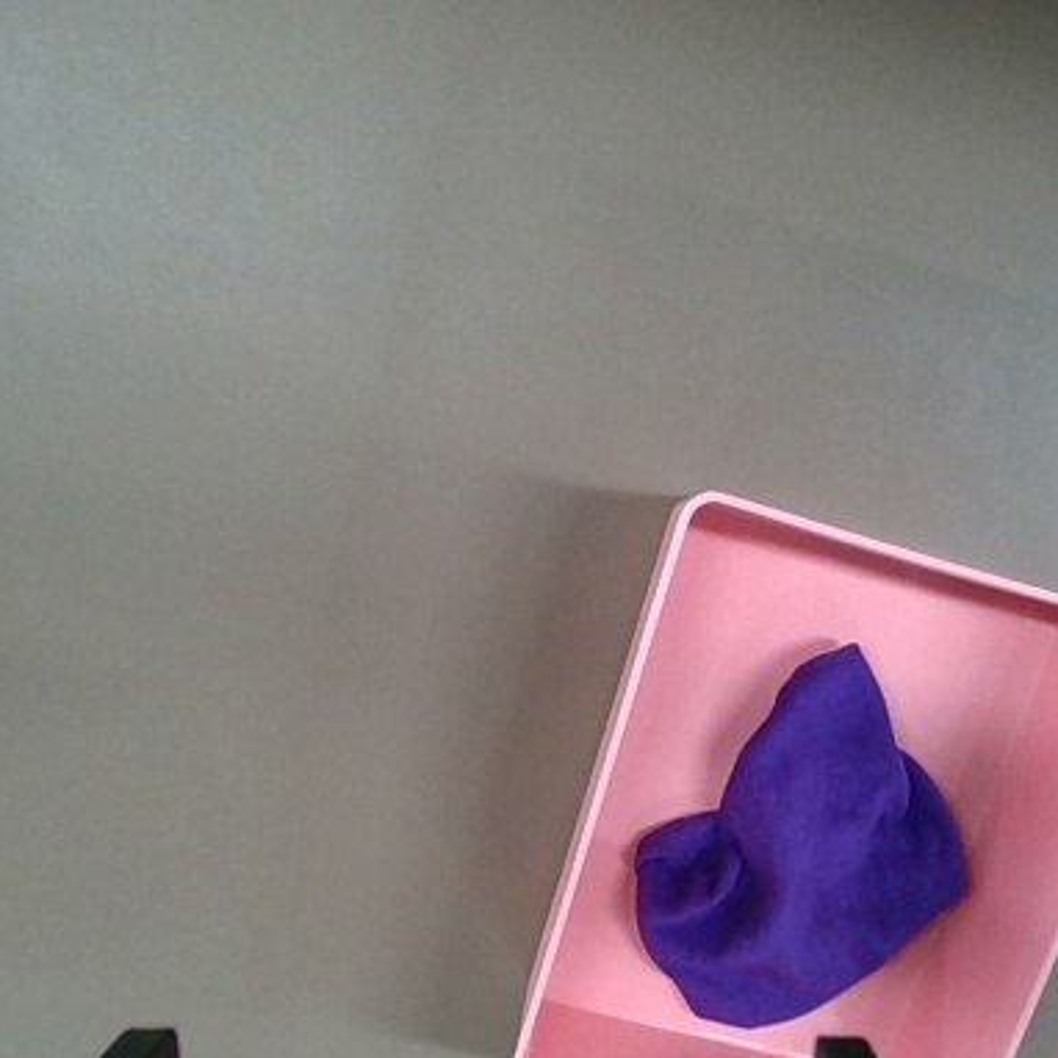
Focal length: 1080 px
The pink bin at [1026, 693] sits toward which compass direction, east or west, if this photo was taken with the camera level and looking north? east
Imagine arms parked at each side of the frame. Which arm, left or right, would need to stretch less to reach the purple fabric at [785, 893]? right
